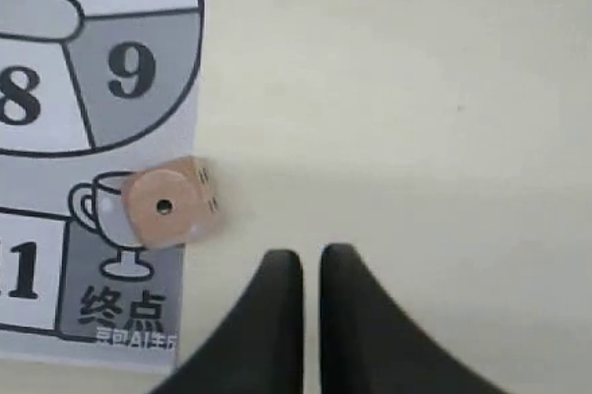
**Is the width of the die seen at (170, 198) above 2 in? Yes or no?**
no

